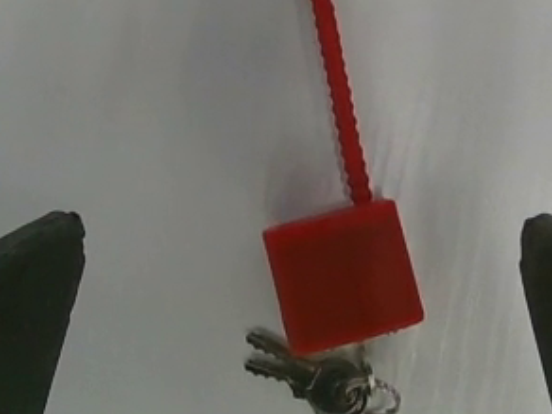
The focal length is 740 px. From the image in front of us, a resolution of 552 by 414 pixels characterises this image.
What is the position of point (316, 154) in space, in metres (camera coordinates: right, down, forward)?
(0.011, -0.014, 0.191)

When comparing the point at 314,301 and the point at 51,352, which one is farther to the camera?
the point at 314,301

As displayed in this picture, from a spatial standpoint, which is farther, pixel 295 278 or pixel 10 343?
pixel 295 278

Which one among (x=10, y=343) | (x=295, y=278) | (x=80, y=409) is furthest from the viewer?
(x=80, y=409)

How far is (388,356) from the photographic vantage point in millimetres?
193

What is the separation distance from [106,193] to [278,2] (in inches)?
2.62

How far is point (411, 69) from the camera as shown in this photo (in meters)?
0.189

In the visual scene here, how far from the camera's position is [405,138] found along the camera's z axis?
0.622ft

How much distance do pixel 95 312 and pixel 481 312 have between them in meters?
0.100

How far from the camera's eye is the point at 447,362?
0.633ft

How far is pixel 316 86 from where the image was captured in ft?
0.622

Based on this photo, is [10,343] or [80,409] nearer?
[10,343]

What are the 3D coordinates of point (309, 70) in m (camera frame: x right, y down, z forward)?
(0.009, -0.036, 0.189)

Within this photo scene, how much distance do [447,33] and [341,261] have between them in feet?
0.218

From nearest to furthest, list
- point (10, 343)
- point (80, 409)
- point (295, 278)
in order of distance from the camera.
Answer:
1. point (10, 343)
2. point (295, 278)
3. point (80, 409)

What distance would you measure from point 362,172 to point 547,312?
2.51 inches

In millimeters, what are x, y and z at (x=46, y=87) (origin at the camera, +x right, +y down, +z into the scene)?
(-59, -31, 192)

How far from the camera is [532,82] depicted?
18.8 cm

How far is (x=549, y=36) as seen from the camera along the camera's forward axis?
0.187 meters

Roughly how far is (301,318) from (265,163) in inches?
1.63

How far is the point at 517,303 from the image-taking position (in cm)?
19.1

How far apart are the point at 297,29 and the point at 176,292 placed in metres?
0.075

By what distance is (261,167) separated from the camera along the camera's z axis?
0.628ft
